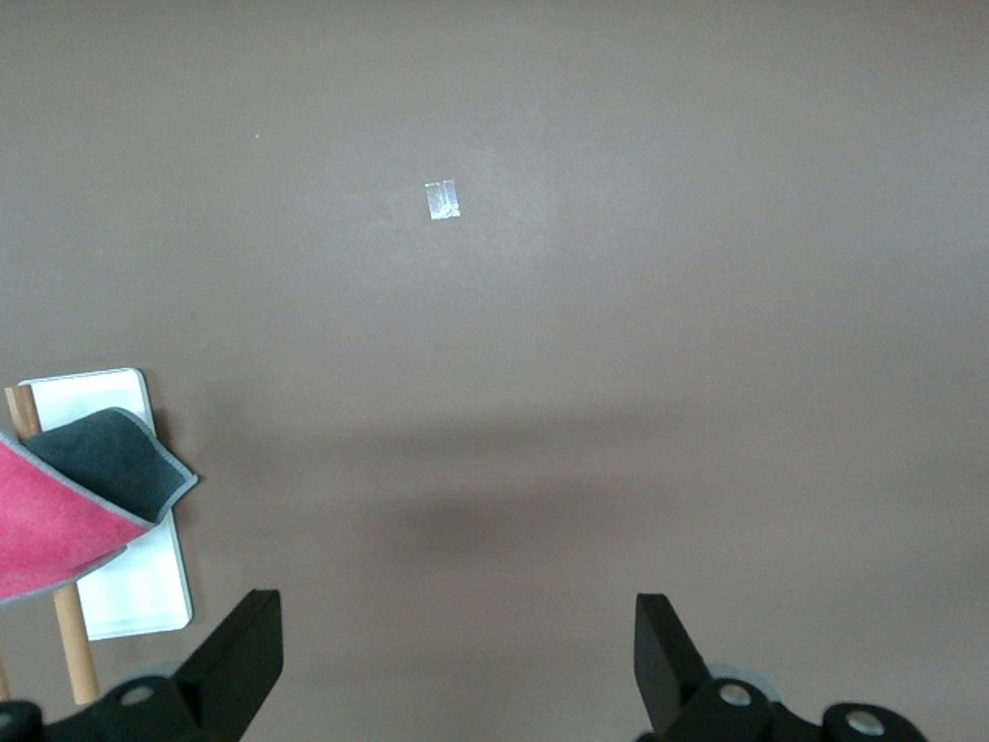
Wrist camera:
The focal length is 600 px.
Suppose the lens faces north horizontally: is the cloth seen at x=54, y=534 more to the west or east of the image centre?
west
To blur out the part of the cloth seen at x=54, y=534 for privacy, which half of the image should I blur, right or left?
left
